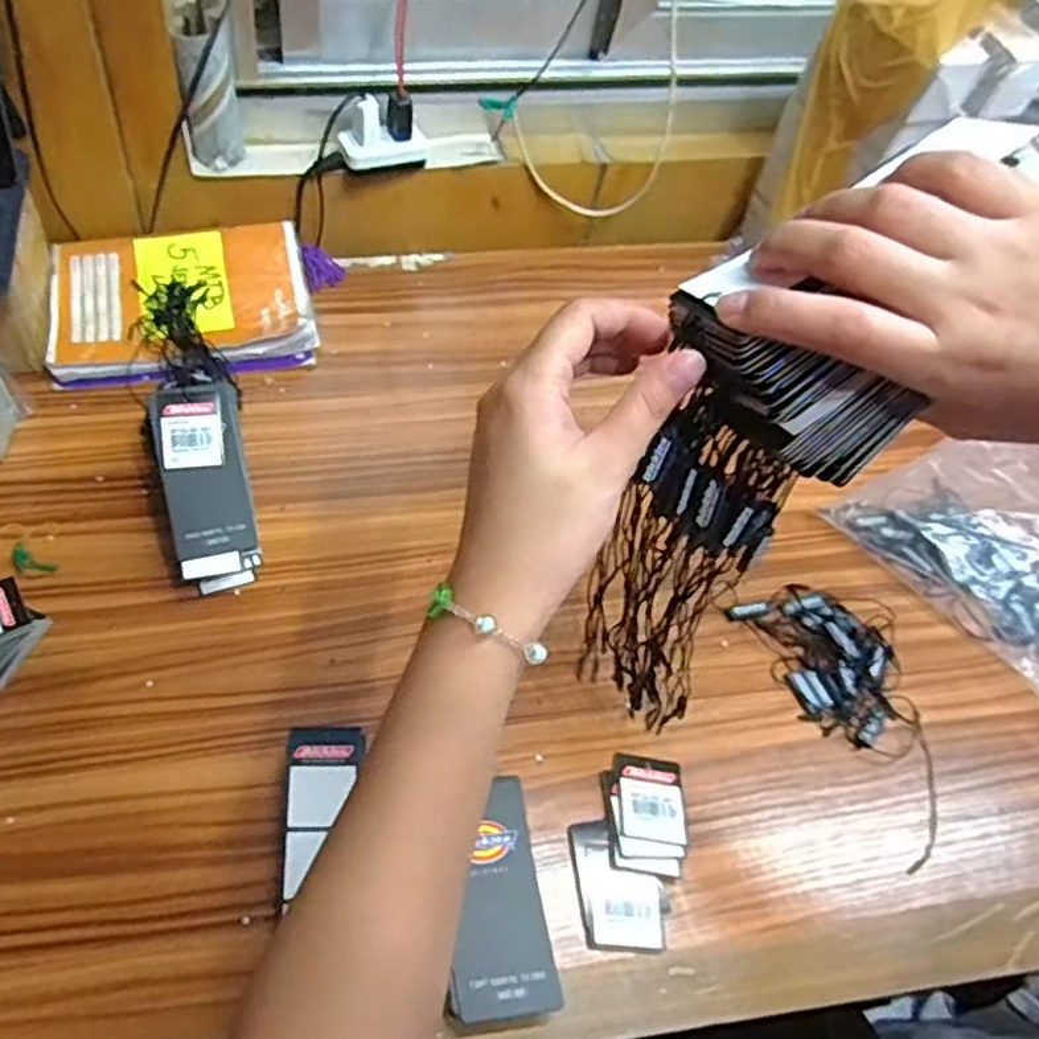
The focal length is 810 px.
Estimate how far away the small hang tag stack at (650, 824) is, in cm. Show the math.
Opposite edges: (638, 755), (650, 875)
Physical size ~ 6.7 cm
Size in the image = sqrt((650 - 638)**2 + (875 - 755)**2) = 121 px
Distance = focal length * physical size / size in the image = 810 * 6.7 / 121 = 44.9 cm
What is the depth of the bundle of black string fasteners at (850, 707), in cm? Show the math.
Opposite edges: (733, 603), (924, 866)
Physical size ~ 20.0 cm
Size in the image = sqrt((924 - 733)**2 + (866 - 603)**2) = 325 px
Distance = focal length * physical size / size in the image = 810 * 20.0 / 325 = 49.8 cm
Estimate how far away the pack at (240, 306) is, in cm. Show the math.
Opposite edges: (48, 325), (312, 298)
Physical size ~ 21.7 cm
Size in the image = sqrt((312 - 48)**2 + (325 - 298)**2) = 265 px
Distance = focal length * physical size / size in the image = 810 * 21.7 / 265 = 66.3 cm
